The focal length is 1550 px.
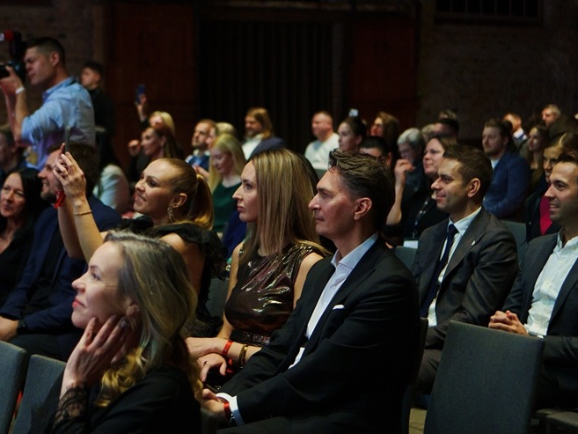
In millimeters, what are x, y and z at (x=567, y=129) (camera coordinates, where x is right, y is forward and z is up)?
(2138, 11897, 668)

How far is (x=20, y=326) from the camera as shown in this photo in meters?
7.33

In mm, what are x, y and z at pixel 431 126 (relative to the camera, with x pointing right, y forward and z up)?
(1343, 14610, 854)

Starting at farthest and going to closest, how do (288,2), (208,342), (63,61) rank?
(288,2) > (63,61) > (208,342)

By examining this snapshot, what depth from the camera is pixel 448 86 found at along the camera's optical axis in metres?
22.4

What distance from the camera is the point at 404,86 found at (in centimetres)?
2143

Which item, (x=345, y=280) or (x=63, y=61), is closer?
(x=345, y=280)

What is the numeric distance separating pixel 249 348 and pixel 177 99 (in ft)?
43.8

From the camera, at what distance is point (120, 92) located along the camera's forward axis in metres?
18.2

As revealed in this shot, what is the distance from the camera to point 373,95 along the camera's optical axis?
829 inches

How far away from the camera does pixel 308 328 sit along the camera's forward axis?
513 cm

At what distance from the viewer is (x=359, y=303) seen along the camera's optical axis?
474cm

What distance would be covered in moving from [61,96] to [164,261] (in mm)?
5642

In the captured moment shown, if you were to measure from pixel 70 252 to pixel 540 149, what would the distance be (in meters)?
6.82

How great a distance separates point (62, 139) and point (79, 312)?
5.56 metres

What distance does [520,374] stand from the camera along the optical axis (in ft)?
16.4

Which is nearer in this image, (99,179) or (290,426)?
(290,426)

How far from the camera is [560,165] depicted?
6626mm

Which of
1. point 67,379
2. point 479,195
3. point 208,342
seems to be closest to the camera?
point 67,379

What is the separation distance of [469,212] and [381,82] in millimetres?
13974

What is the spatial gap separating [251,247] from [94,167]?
60.0 inches

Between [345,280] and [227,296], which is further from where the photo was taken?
[227,296]

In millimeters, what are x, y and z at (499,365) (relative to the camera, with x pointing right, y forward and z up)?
(690, 5093, -488)
